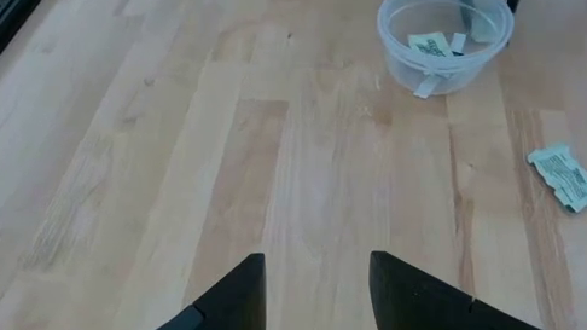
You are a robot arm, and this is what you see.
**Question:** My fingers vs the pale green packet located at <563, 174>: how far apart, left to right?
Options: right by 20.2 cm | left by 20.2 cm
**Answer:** right by 20.2 cm

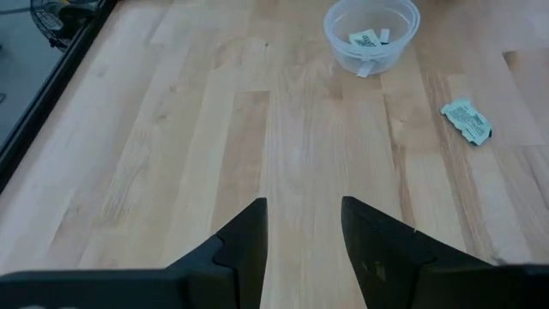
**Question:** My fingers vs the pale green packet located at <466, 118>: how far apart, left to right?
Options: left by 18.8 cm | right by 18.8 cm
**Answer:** right by 18.8 cm

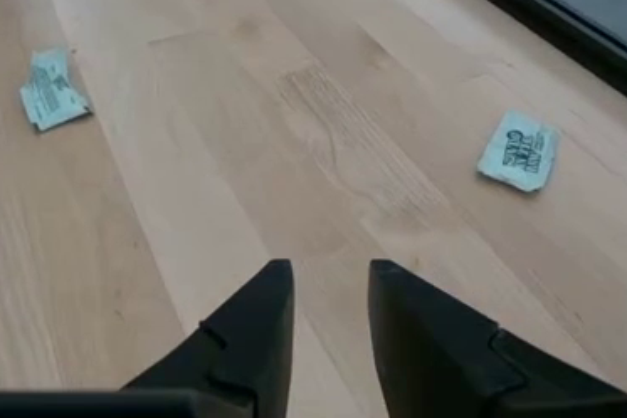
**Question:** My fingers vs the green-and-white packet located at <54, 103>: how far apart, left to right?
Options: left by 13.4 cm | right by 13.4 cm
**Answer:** left by 13.4 cm

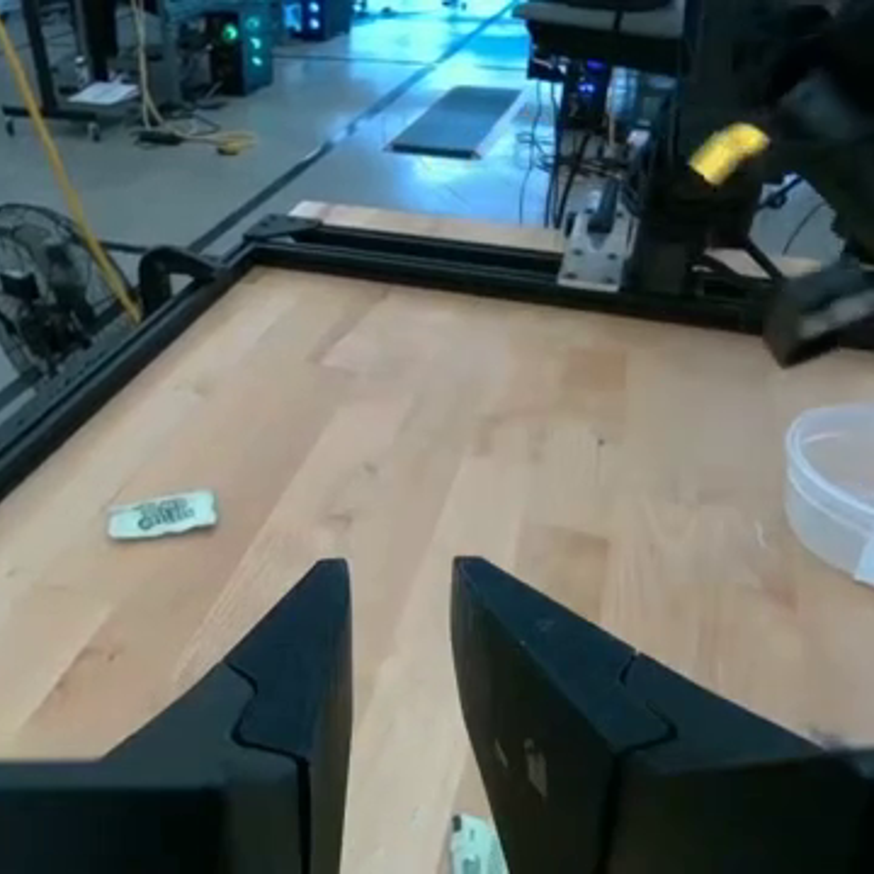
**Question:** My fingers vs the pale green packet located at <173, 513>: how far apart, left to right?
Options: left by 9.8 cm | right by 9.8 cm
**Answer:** left by 9.8 cm

